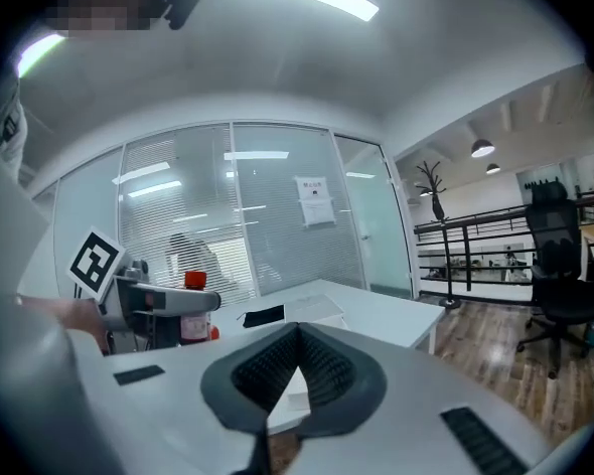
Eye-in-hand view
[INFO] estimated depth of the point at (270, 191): 1.2 meters
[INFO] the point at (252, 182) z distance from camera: 1.2 meters
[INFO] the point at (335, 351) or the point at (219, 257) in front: the point at (335, 351)
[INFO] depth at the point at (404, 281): 1.8 meters
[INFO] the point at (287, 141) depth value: 1.4 meters
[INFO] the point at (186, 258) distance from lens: 1.0 meters
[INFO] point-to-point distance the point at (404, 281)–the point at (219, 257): 2.2 meters
